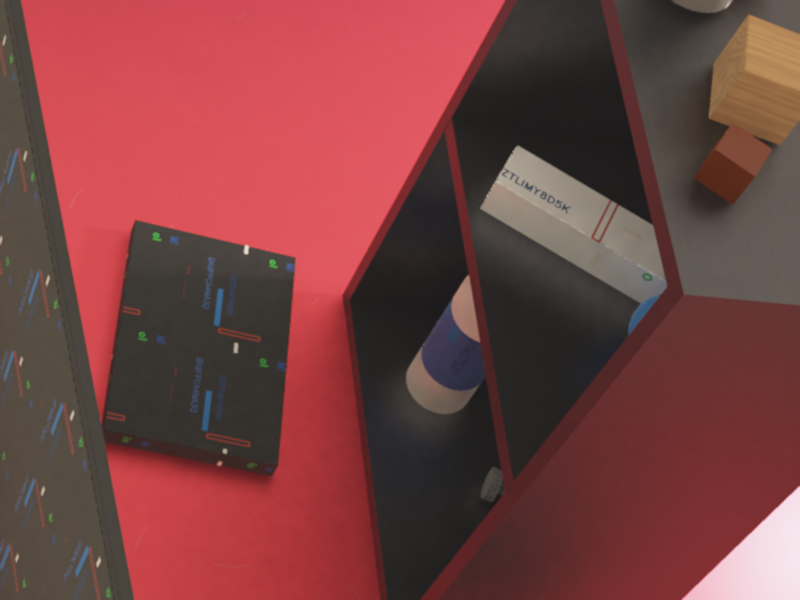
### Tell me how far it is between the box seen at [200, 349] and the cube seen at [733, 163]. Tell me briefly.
That's roughly 61 cm.

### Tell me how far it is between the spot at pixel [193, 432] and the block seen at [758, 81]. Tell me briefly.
That's roughly 61 cm.

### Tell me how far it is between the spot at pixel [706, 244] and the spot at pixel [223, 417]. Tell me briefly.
That's roughly 57 cm.

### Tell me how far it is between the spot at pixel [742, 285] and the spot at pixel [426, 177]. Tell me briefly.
That's roughly 47 cm.

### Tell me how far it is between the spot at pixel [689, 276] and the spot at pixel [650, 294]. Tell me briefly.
That's roughly 32 cm.

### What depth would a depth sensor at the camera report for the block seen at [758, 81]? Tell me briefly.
Maybe 118 cm.

